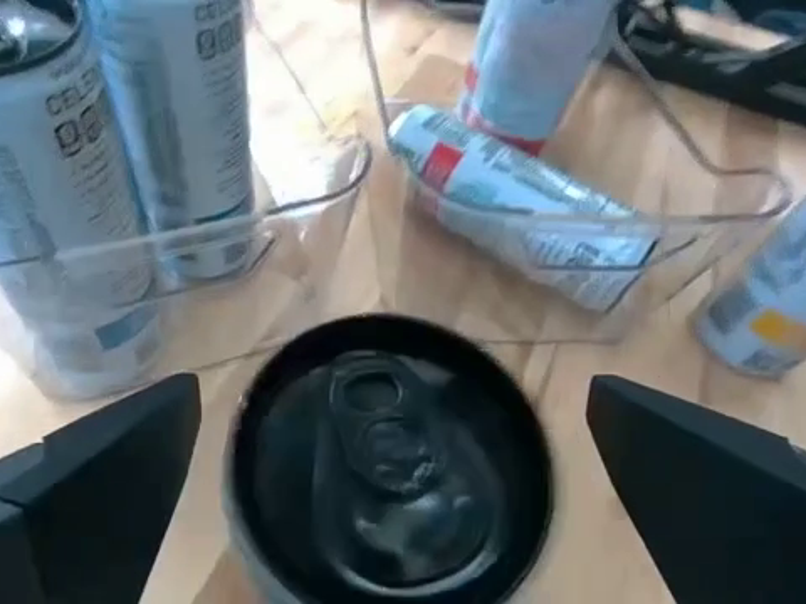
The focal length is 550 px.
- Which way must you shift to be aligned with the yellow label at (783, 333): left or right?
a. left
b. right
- b
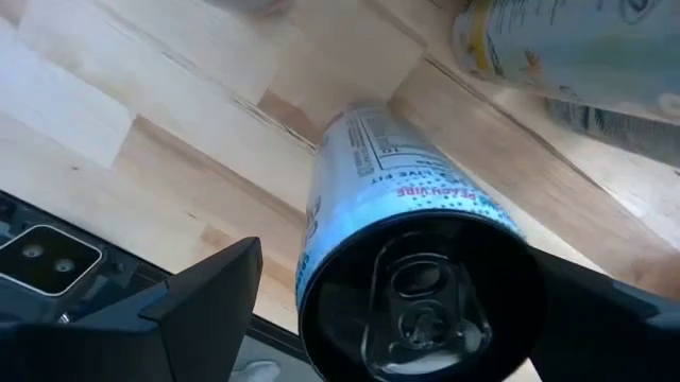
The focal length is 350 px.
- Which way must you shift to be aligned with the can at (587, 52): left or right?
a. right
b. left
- a
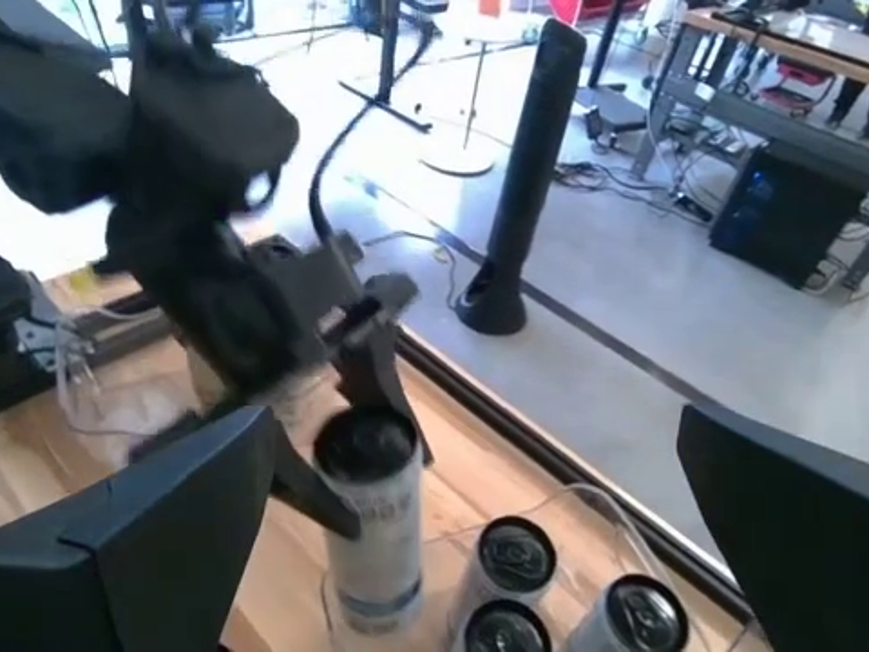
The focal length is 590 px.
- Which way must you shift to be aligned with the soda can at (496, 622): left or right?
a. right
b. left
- a
